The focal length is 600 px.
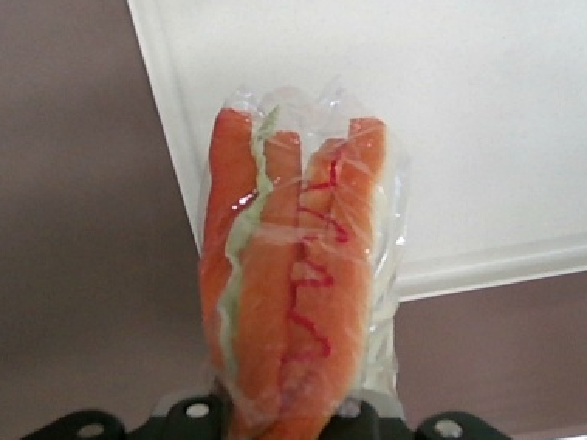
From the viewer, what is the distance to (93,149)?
0.343 m

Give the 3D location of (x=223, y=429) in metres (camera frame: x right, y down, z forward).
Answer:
(-0.013, 0.040, 0.120)

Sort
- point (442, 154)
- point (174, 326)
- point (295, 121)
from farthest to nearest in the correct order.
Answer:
1. point (174, 326)
2. point (442, 154)
3. point (295, 121)

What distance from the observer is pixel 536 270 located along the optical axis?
352 millimetres

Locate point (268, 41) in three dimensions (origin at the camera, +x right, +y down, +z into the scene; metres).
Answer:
(-0.013, -0.095, 0.312)

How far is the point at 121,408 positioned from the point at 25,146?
18.3cm

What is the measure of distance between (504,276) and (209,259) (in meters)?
0.264

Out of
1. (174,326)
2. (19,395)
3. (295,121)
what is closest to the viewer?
(295,121)

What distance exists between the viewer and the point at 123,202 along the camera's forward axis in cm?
35.5

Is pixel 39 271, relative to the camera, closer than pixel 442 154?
No

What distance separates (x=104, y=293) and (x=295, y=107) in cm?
24.0

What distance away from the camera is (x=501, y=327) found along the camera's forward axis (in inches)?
14.86

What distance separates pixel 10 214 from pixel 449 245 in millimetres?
259

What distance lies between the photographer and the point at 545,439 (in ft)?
1.348

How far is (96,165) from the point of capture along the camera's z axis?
0.347 metres

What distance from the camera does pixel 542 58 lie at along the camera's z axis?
0.308 meters

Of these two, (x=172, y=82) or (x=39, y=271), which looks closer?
(x=172, y=82)

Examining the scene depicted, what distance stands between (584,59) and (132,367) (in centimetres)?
33.0

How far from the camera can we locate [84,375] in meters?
0.406

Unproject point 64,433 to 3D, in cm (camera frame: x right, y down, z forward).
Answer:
(-4.1, 3.8, 11.4)

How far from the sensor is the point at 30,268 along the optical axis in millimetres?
376

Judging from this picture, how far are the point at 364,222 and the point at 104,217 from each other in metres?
0.253

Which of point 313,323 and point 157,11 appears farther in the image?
point 157,11
